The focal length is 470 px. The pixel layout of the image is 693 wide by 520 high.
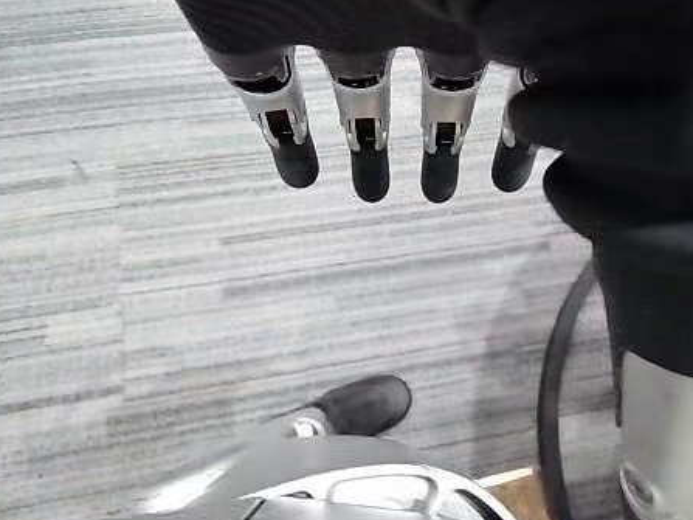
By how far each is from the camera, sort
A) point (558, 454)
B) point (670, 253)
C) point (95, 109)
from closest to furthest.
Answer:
point (670, 253), point (558, 454), point (95, 109)

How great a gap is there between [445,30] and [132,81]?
0.76 meters

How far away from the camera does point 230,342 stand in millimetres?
595

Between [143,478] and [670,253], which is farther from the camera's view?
[143,478]

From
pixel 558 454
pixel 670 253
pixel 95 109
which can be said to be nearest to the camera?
pixel 670 253

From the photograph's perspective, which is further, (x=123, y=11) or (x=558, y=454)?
(x=123, y=11)

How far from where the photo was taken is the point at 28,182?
0.69 meters

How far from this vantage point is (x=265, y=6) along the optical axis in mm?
71

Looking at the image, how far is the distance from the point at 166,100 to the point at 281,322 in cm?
35.7

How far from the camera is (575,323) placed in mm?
571

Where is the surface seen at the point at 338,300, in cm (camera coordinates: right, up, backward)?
(-0.8, -5.2, -60.1)

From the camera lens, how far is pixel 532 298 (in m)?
0.58

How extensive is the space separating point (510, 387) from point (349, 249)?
0.27 meters

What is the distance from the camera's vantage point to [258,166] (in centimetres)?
67.2

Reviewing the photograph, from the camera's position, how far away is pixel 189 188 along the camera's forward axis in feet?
2.19

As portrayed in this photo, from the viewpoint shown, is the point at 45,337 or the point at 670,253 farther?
the point at 45,337

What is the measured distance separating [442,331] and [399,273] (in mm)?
94

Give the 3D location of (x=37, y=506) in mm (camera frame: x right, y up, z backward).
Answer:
(-340, -276, -553)

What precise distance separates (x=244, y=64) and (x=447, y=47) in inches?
1.67

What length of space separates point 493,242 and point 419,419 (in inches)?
9.94

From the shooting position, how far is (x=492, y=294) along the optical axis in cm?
58.9

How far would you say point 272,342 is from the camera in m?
0.59

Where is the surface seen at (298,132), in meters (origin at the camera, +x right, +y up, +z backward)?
(-0.013, 0.037, -0.148)
